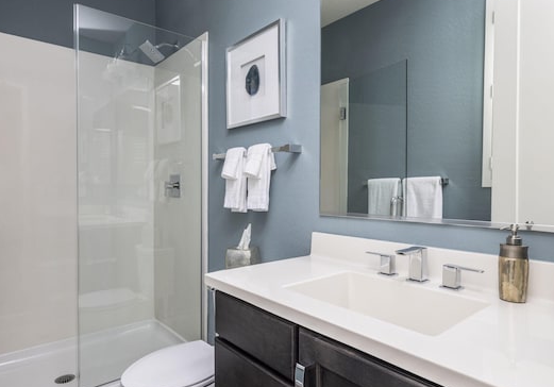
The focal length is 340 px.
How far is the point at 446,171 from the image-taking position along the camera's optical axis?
1.05 metres

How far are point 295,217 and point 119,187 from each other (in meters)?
1.18

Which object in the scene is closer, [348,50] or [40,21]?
[348,50]

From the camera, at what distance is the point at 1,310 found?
208 centimetres

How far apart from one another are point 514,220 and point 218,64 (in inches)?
64.7

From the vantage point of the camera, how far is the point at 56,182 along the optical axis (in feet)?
7.44

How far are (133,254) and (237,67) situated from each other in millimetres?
1377

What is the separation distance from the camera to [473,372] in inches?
19.8

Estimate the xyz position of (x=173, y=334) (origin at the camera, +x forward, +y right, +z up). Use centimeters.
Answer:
(223, -68, -93)

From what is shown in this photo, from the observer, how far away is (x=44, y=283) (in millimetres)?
2234

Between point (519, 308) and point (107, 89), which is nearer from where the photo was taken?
point (519, 308)

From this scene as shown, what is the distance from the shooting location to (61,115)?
227 centimetres

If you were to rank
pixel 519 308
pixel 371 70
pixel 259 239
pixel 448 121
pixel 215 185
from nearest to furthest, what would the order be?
pixel 519 308 → pixel 448 121 → pixel 371 70 → pixel 259 239 → pixel 215 185

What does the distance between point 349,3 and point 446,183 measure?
30.3 inches

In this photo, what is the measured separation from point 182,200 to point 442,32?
1677 millimetres

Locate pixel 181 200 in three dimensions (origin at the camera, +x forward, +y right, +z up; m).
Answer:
(2.18, -0.62, -0.04)

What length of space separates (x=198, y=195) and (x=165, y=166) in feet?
0.94

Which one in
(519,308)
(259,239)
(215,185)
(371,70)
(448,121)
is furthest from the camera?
(215,185)

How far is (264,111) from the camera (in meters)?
1.61

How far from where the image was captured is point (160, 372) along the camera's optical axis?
131 cm

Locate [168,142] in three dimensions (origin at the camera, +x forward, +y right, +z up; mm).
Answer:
(2159, -700, 325)

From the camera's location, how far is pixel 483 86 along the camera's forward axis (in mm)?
969

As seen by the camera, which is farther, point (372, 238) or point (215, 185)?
point (215, 185)
